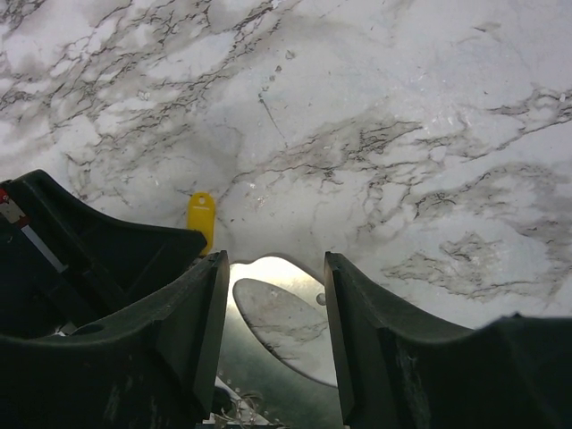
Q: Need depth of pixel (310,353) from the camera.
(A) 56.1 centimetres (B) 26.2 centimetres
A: (B)
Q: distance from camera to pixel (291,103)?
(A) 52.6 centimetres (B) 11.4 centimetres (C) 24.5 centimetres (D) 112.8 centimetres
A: (C)
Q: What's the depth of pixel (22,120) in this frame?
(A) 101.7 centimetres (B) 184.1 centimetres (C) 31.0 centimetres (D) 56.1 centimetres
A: (C)
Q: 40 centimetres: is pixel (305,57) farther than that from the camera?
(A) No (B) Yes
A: (A)
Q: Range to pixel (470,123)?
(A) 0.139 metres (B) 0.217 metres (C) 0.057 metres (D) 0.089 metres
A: (B)
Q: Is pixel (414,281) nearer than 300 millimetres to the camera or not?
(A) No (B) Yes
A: (B)
